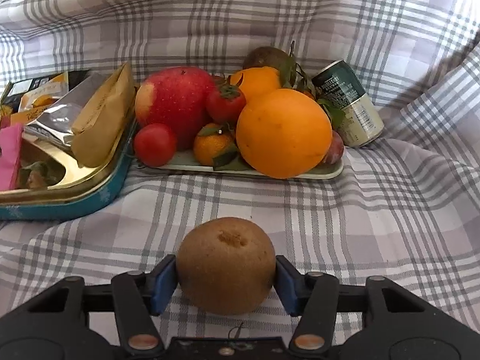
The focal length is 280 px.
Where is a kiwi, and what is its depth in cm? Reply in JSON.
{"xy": [226, 260], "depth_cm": 11.1}
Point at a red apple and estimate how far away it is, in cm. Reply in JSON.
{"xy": [171, 97], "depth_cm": 21.7}
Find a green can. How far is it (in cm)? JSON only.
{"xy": [338, 83], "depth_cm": 27.4}
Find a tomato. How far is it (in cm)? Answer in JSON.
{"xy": [154, 143], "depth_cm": 21.4}
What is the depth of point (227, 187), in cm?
22.6
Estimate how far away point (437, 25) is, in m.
0.195
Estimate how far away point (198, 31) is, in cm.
29.3
